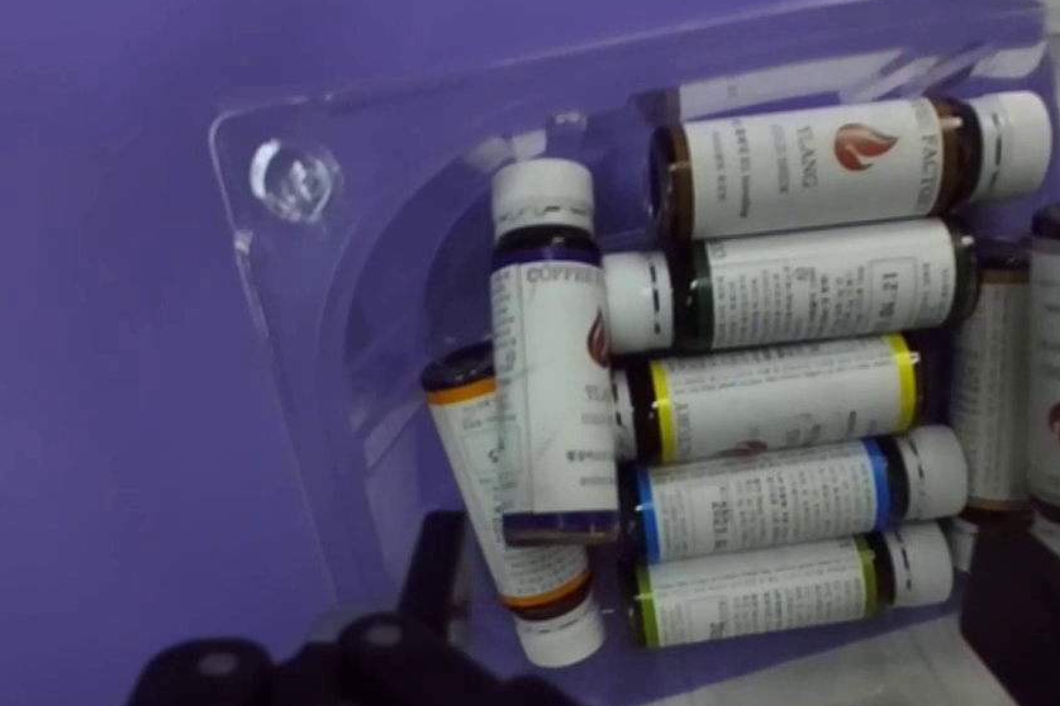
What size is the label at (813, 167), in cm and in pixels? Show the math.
True size ≈ 4.9 cm
Opposite edges: (693, 180), (942, 155)
Size in pixels = sqrt((942 - 693)^2 + (180 - 155)^2) = 250 px
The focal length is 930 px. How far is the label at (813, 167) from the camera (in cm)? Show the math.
Distance from the camera = focal length * true size / size in pixels = 930 * 4.9 / 250 = 18.2 cm
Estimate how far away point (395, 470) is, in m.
0.232
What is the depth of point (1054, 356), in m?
0.181
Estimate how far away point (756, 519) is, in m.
0.209
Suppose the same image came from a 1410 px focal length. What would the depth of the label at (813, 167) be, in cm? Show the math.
Distance from the camera = focal length * true size / size in pixels = 1410 * 4.9 / 250 = 27.6 cm
